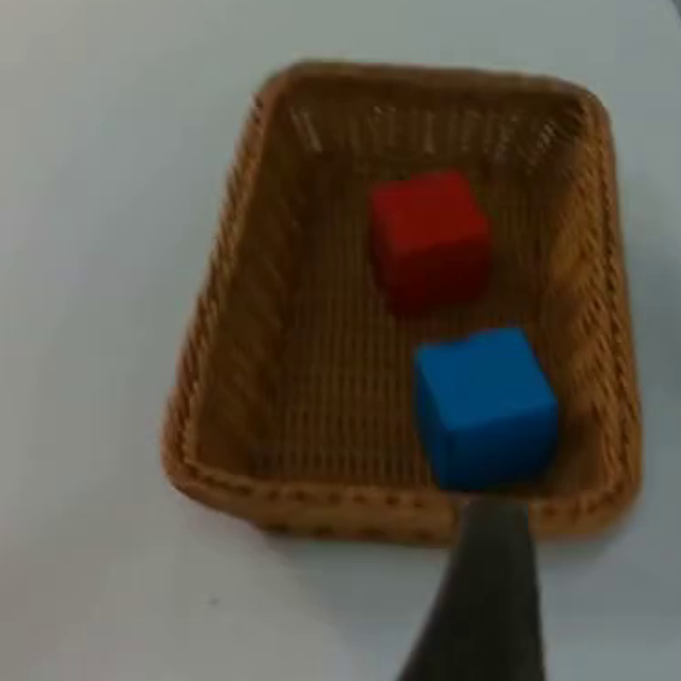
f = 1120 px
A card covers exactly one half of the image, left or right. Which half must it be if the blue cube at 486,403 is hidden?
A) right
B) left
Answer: A
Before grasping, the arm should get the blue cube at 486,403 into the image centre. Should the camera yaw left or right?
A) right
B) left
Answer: A
